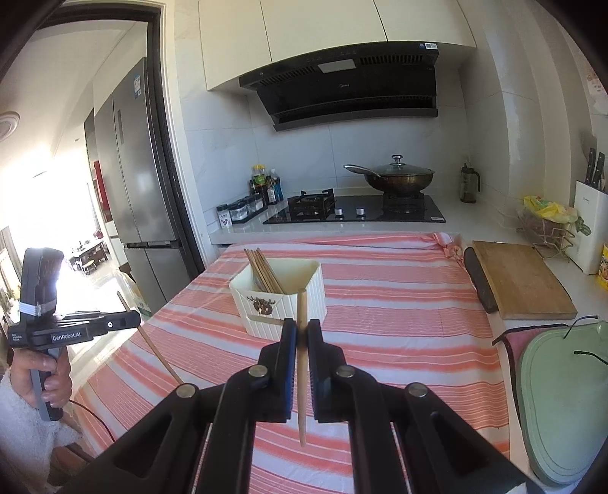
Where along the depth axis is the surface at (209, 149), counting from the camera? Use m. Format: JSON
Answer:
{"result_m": 0.982}
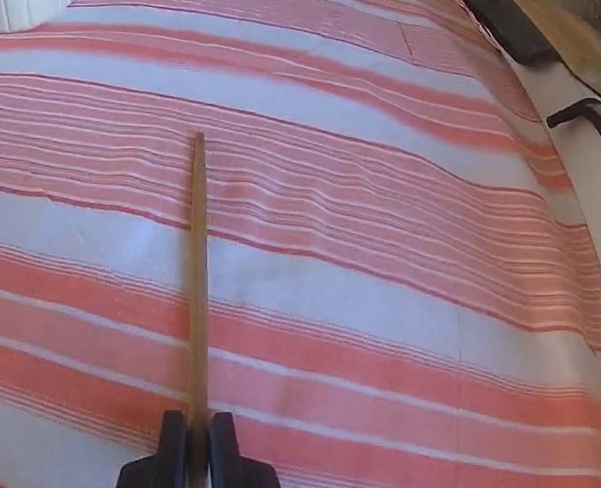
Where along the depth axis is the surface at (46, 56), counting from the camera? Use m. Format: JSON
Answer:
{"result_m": 0.212}
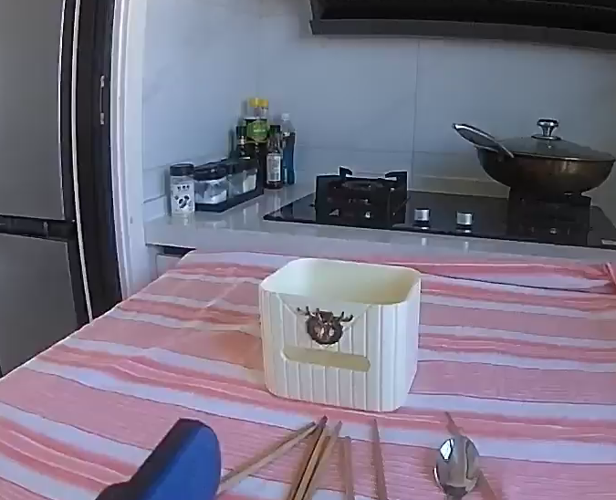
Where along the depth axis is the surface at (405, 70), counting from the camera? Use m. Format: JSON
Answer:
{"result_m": 1.492}
